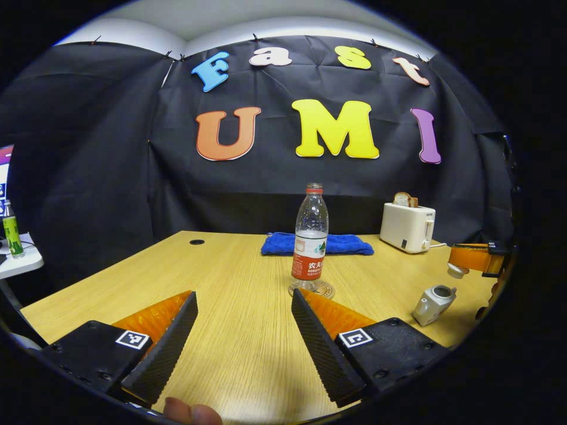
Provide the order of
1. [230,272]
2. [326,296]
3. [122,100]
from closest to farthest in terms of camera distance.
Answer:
[326,296]
[230,272]
[122,100]

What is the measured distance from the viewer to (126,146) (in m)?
0.549

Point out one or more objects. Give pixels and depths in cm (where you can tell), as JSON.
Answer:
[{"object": "table", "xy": [225, 354], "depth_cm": 14.9}, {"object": "teapot", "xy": [432, 303]}, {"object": "water bottle", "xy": [310, 239]}]

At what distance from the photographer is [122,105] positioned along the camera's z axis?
476mm

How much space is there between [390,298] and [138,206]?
3.017ft

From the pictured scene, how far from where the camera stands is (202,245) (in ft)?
1.762

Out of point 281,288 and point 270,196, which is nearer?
point 281,288

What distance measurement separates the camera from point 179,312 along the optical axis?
9.0cm

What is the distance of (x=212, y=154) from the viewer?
681mm

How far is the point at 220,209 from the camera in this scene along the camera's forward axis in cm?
71.3

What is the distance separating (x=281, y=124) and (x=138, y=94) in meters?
0.744

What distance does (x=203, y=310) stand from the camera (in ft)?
0.757

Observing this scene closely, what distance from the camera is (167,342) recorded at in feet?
0.196

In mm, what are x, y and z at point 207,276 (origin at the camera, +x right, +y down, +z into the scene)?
(-151, 151, 344)

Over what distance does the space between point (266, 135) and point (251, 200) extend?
0.957 feet

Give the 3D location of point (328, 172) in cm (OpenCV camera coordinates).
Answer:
(16.7, -16.2, 65.9)

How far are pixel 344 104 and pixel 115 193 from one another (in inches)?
40.10

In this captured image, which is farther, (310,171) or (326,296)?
(310,171)
